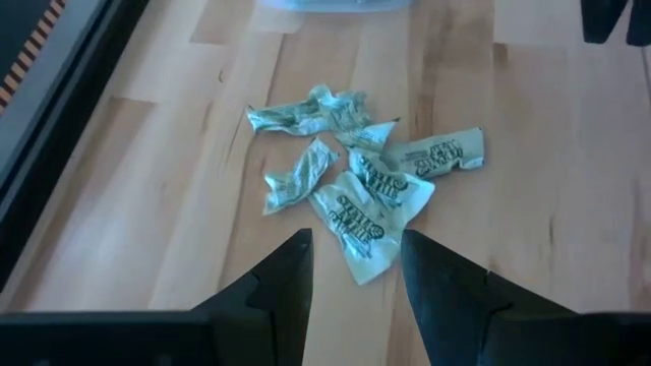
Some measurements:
In three-dimensional space, how far apart are point x=155, y=109 and point x=550, y=177?
254 mm
Distance of point x=226, y=179 from the lens?
203 mm
Find the depth of point x=66, y=221.
207 mm
At what distance from the camera does point x=550, y=177 appear?
179 mm
Given 600 mm, is point x=81, y=126 nearer the camera than that? Write 1 for yes and 0 for no.
1
What's the straight distance from point x=226, y=179 over to point x=370, y=35?
139 mm
Point x=370, y=35 is how far from the camera?
229 mm
Who is nearer to the camera, point x=155, y=109 or point x=343, y=214?
point x=343, y=214
